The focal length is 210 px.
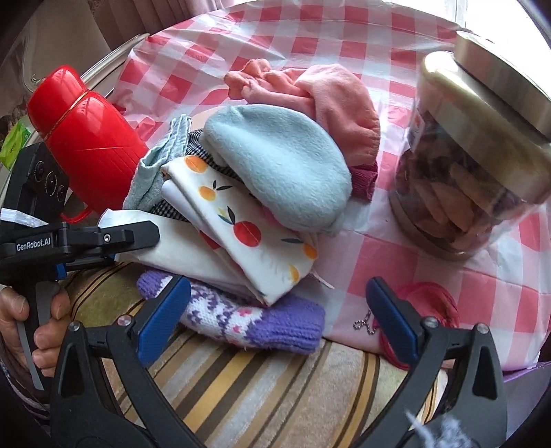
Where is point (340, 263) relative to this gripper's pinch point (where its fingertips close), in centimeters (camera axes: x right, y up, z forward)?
(5.2, -0.6, 4.4)

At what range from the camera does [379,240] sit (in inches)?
6.93

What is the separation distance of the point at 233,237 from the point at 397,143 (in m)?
0.225

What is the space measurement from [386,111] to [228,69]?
0.339m

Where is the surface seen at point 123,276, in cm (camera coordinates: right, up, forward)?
(-14.7, -5.9, 15.5)

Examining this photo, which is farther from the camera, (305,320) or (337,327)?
(337,327)

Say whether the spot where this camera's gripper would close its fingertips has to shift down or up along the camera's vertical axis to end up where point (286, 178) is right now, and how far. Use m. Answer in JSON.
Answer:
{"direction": "up", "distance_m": 0.057}

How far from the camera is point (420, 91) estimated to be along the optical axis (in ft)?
0.331

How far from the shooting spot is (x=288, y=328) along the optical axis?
4.18 inches

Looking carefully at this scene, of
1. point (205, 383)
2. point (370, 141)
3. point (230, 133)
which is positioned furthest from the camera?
point (370, 141)

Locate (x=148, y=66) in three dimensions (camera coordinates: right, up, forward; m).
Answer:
(-0.278, 0.315, 0.304)

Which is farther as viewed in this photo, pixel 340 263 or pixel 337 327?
pixel 340 263

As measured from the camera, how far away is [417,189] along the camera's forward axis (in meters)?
0.141

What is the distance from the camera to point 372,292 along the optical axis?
0.327 feet

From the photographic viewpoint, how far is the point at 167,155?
0.157m

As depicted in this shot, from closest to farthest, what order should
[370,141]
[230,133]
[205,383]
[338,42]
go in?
[205,383] → [230,133] → [370,141] → [338,42]

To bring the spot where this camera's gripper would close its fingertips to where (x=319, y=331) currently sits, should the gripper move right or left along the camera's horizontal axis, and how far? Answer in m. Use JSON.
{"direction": "right", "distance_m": 0.023}

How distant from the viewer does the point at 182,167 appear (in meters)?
0.135

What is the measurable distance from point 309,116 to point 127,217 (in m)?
0.169

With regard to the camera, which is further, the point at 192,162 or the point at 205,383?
the point at 192,162

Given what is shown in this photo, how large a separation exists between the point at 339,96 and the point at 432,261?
16.8 cm

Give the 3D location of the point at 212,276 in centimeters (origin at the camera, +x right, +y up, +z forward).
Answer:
(-4.2, -3.9, 12.6)

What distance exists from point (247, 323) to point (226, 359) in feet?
0.128

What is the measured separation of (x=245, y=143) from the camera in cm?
12.8

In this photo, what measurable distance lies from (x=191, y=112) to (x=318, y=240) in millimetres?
335

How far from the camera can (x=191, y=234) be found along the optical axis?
13.8 centimetres

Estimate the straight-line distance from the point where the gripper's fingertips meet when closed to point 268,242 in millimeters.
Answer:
21
